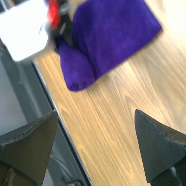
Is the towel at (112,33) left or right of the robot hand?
right
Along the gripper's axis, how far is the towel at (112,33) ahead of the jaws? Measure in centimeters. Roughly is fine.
19
